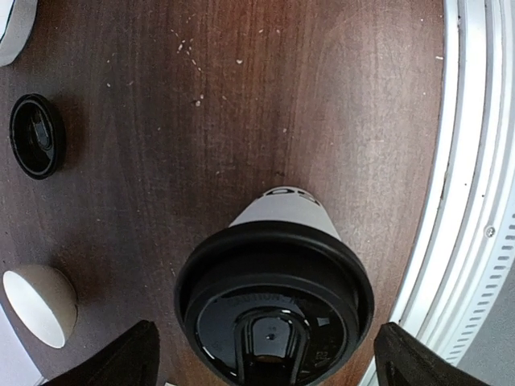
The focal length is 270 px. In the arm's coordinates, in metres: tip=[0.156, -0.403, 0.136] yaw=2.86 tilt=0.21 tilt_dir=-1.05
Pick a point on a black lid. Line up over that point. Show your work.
Black lid: pixel (274, 297)
Going straight down, the gripper lands at: (268, 335)
Offset right in the image: about 0.002 m
Offset up in the image: about 0.019 m
Image right, in the arm's axes = (cos(yaw), sin(yaw)) = (cos(2.86), sin(2.86)) = (-0.961, 0.278)
Image up, in the arm's axes = (-sin(yaw), cos(yaw)) = (-0.278, -0.961)
Move = offset right * image right + offset up * image up = 0.002 * (-0.961, 0.278) + 0.019 * (-0.278, -0.961) = (-0.007, -0.018) m
New position = tip + move = (0.156, -0.403) + (-0.007, -0.018) = (0.149, -0.421) m
Distance to move = sqrt((-0.007)^2 + (-0.018)^2) = 0.019 m
Lined up already (within 0.02 m)? 0.019 < 0.02, so yes
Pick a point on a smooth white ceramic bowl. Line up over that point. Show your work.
Smooth white ceramic bowl: pixel (42, 297)
Going straight down, the gripper lands at: (268, 335)
Offset right in the image: about -0.257 m
Offset up in the image: about -0.084 m (measured parallel to the ground, though from here the point appears above the landing spot)
Image right, in the arm's axes = (cos(yaw), sin(yaw)) = (cos(2.86), sin(2.86)) = (-0.961, 0.278)
Image up, in the arm's axes = (-sin(yaw), cos(yaw)) = (-0.278, -0.961)
Move = offset right * image right + offset up * image up = -0.257 * (-0.961, 0.278) + (-0.084) * (-0.278, -0.961) = (0.270, 0.009) m
New position = tip + move = (0.156, -0.403) + (0.270, 0.009) = (0.426, -0.394) m
Distance to move = sqrt(0.270^2 + 0.009^2) = 0.270 m
Lined up already (within 0.02 m)? 0.270 >= 0.02, so no
